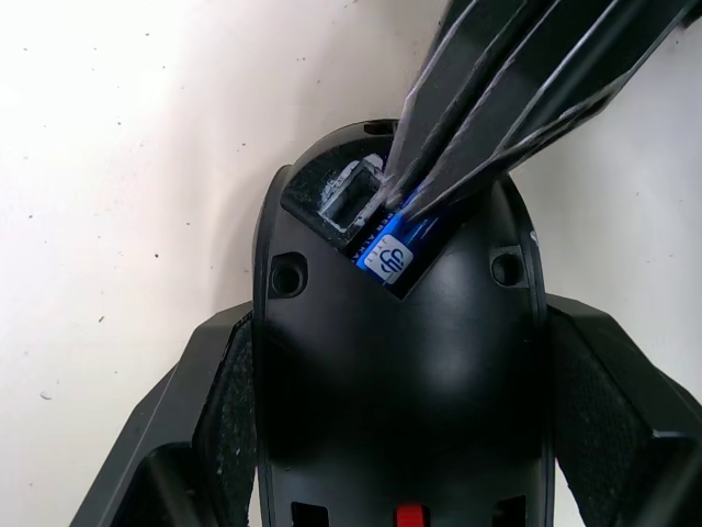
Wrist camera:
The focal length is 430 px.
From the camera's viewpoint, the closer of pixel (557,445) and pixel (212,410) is pixel (212,410).
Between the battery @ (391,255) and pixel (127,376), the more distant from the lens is pixel (127,376).
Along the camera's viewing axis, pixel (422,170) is 73 millimetres out.
